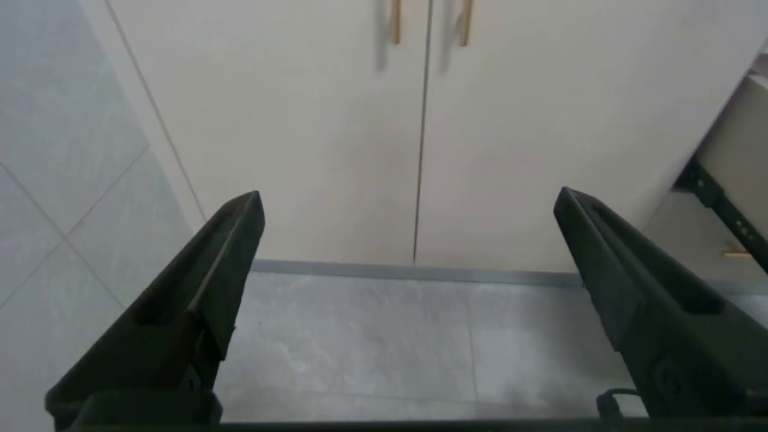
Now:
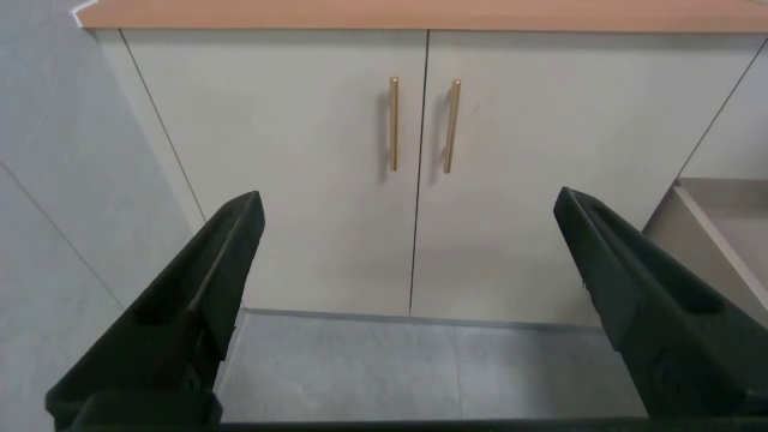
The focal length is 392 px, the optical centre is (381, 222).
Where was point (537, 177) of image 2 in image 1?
[574, 61]
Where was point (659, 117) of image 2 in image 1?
out of view
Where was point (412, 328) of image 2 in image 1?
[416, 285]
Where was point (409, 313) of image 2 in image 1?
[414, 263]
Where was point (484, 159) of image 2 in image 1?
[509, 33]
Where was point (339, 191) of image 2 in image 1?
[328, 87]
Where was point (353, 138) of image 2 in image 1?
[345, 4]
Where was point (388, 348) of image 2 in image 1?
[388, 307]
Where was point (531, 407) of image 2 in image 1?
[555, 373]
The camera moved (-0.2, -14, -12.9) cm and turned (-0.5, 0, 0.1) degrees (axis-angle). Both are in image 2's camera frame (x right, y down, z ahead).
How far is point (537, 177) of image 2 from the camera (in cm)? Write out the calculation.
Match in image 1: (574, 61)
Lens distortion: small
Without the rotation = (574, 61) rotated by (0.5, 0, -0.1) degrees = (574, 57)
Parallax in y = 57 - 177 = -120 px
Pixels from centre = 57 - 222 = -165 px
Depth = (focal length * move down - pixels from centre * move ahead) / parallax = (392 * (-14) - (-165) * (-12.9)) / (-120) = (-5488 - 2128.5) / (-120) = -7616.5 / (-120) = 63.5 cm
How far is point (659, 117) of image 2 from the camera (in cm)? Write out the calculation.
Match in image 1: out of view, so can't triangulate
Estimated depth ≈ 54.2 cm
